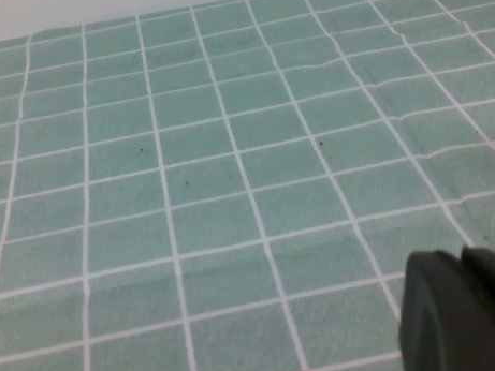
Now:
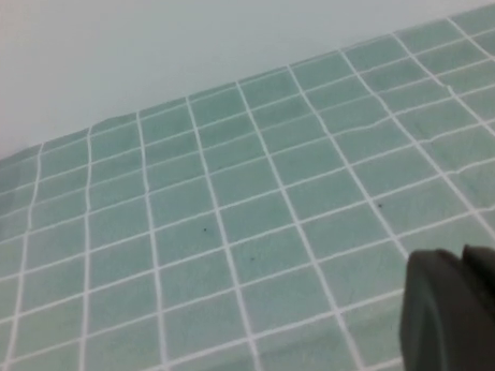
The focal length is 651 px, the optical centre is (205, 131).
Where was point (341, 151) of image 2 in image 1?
[289, 87]
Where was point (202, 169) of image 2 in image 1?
[145, 90]
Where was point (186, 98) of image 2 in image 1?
[136, 17]
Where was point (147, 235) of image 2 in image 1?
[81, 149]
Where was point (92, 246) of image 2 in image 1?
[21, 154]
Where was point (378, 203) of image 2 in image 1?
[319, 140]
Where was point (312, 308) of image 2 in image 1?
[242, 234]
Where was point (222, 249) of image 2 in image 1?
[157, 170]
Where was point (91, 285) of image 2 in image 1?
[16, 193]
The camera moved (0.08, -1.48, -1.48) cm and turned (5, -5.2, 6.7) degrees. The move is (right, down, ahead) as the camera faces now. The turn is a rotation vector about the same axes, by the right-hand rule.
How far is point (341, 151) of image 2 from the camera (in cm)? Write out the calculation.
Match in image 1: (289, 87)
Lens distortion: small
Corrected for the turn = (289, 87) rotated by (-5, 5.2, -6.7) degrees = (347, 130)
Disparity in y = 130 - 151 = -21 px
Pixels from centre = 130 - 131 = -1 px
Depth = (focal length * move down - pixels from centre * move ahead) / disparity = (651 * (-1.48) - (-1) * (-1.48)) / (-21) = (-963.48 - 1.48) / (-21) = -964.96 / (-21) = 46.0 cm
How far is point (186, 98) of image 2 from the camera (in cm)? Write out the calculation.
Match in image 1: (136, 17)
Lens distortion: small
Corrected for the turn = (136, 17) rotated by (-5, 5.2, -6.7) degrees = (186, 80)
Disparity in y = 80 - 98 = -18 px
Pixels from centre = 80 - 131 = -51 px
Depth = (focal length * move down - pixels from centre * move ahead) / disparity = (651 * (-1.48) - (-51) * (-1.48)) / (-18) = (-963.48 - 75.48) / (-18) = -1038.96 / (-18) = 57.7 cm
